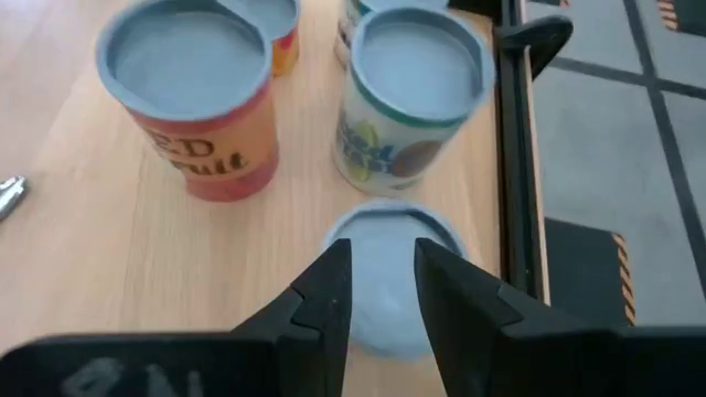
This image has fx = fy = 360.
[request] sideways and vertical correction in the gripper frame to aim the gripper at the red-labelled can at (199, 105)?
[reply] left by 6.9cm, then up by 4.1cm
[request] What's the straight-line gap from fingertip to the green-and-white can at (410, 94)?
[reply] ~7.6cm
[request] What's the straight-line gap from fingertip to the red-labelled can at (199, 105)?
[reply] ~9.2cm
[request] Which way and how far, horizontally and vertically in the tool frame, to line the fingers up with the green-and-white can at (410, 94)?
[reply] right by 1.5cm, then up by 4.4cm
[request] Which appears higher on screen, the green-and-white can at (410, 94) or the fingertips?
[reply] the green-and-white can at (410, 94)
